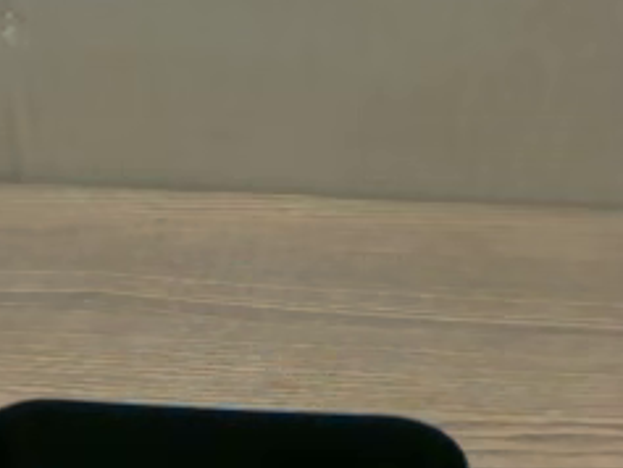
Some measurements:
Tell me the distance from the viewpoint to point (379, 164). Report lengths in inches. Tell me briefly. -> The depth of point (379, 164) is 25.3 in.
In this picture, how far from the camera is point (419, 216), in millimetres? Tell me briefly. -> The distance from the camera to point (419, 216) is 624 mm.
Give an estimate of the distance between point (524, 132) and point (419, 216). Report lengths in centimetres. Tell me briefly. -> The distance from point (524, 132) to point (419, 216) is 10.0 cm.
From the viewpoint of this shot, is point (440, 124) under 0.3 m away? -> no
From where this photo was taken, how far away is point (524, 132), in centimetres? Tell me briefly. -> Point (524, 132) appears at a camera distance of 63.6 cm.
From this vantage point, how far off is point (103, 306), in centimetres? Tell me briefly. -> Measured from the camera, point (103, 306) is 48.3 cm away.
